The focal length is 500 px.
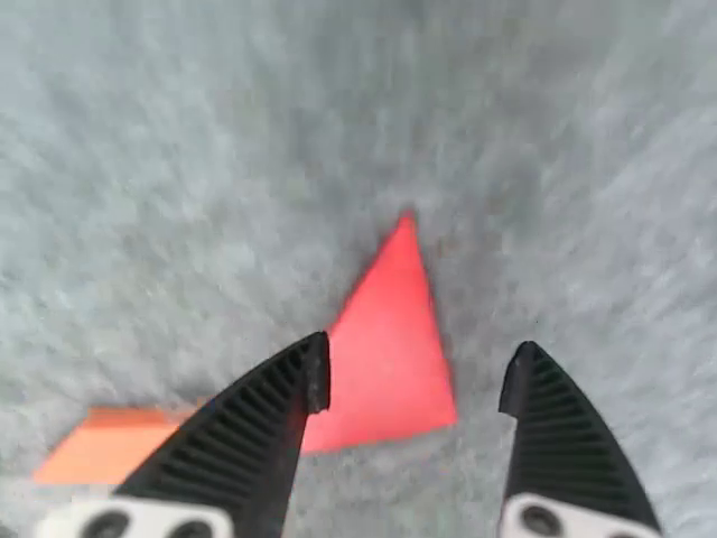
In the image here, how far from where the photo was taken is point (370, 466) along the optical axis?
17.5cm

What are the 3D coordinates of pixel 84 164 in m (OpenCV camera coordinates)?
(-0.081, -0.030, 0.144)

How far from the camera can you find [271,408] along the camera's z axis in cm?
9.9

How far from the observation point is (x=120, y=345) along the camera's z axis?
6.34 inches

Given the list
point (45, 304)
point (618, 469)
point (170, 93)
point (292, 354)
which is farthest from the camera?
point (45, 304)

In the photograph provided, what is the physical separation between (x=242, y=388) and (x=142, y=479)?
26 millimetres

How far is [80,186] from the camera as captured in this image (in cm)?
14.6

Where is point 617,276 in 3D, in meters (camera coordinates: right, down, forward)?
(0.073, 0.002, 0.149)

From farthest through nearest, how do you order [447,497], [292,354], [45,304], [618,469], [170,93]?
1. [447,497]
2. [45,304]
3. [170,93]
4. [292,354]
5. [618,469]

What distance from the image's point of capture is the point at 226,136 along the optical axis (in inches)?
5.51

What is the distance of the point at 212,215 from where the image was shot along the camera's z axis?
147 mm

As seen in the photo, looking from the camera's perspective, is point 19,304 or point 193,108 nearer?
point 193,108

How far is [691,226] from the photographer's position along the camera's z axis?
0.144 metres

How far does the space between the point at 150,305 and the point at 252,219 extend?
43 mm

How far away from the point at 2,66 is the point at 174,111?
48 mm

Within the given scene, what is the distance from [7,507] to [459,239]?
0.633 ft

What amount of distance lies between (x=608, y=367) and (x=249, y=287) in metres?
0.115

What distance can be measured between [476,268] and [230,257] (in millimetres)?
73

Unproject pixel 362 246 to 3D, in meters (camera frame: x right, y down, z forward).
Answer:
(-0.002, -0.007, 0.148)

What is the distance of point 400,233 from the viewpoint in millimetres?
145

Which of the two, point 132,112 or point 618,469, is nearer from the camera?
point 618,469

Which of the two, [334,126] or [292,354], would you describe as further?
[334,126]

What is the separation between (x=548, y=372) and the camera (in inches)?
4.35
